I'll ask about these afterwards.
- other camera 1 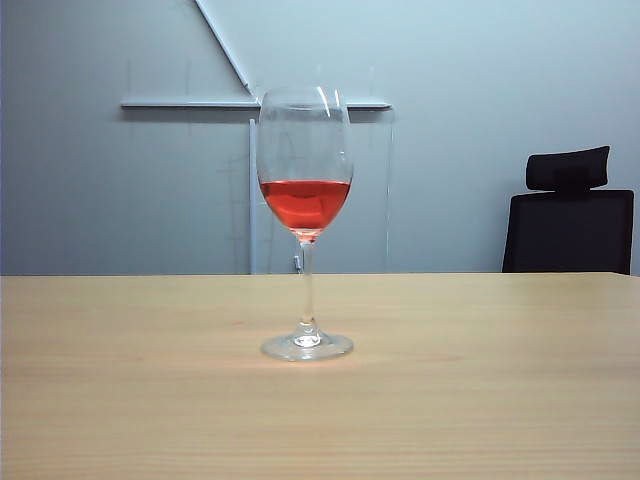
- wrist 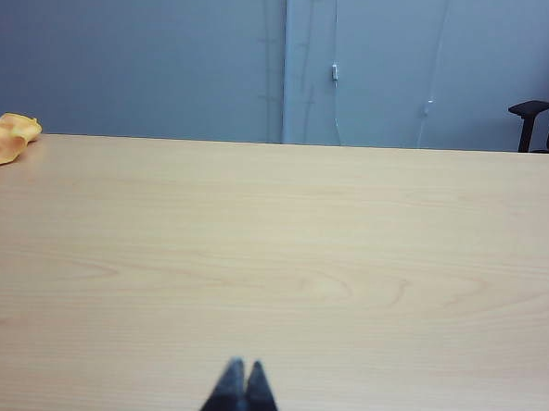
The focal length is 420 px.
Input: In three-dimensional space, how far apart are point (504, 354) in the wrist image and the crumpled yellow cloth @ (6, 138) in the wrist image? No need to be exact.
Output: 670 millimetres
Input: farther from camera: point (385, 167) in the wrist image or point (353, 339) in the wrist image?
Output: Point (385, 167) in the wrist image
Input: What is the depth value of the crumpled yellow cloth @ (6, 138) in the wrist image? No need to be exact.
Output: 622 millimetres
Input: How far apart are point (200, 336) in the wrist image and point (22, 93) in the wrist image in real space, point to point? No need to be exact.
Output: 1945 millimetres
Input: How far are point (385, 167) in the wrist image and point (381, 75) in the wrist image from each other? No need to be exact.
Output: 1261 millimetres
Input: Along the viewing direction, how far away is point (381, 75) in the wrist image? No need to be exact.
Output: 1764 millimetres
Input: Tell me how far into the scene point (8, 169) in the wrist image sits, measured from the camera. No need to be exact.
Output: 601 millimetres
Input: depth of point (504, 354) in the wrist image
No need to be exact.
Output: 307 millimetres
